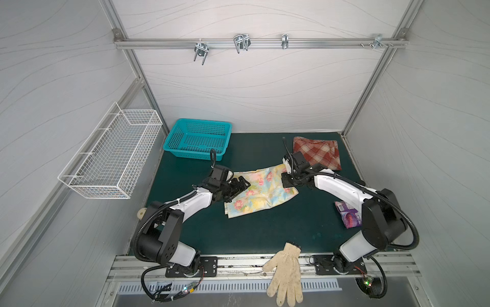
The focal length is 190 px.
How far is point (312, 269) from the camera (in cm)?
75.5
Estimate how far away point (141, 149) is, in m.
0.67
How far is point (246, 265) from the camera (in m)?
0.77
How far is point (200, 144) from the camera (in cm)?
118.2
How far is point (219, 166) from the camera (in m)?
0.76
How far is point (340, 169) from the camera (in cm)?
104.8
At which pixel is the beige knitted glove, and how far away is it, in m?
(286, 281), 0.719 m
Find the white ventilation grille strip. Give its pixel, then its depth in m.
(307, 284), 0.720 m
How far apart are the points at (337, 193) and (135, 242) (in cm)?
55.4
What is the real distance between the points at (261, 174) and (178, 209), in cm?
57.2
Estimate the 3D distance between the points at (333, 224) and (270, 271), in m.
0.36
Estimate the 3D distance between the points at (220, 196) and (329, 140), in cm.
79.0
